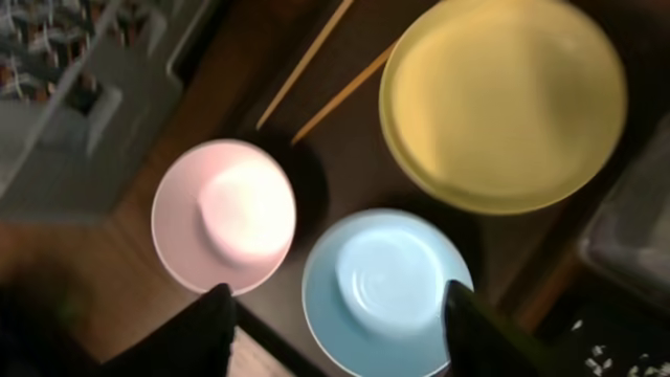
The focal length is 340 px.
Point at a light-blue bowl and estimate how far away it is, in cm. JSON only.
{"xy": [384, 261], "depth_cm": 28.2}
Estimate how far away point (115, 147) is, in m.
0.300
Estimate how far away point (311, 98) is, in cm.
31.2
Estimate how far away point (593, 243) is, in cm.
26.3
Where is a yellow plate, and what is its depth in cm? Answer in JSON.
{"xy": [504, 92], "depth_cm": 28.7}
